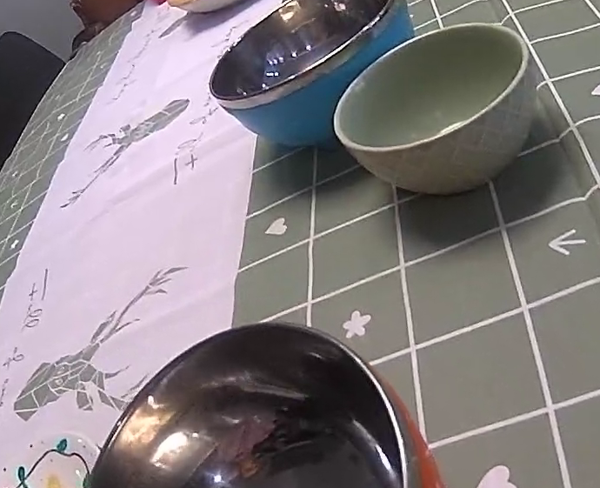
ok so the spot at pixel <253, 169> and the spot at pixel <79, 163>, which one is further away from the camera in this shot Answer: spot at pixel <79, 163>
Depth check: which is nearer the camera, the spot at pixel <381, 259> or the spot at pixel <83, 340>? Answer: spot at pixel <381, 259>
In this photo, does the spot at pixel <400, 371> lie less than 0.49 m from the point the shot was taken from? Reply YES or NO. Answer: YES
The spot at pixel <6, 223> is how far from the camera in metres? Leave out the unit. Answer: 0.719
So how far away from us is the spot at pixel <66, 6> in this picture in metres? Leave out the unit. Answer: 1.232
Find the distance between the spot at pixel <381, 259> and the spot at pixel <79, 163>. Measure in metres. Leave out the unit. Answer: 0.476
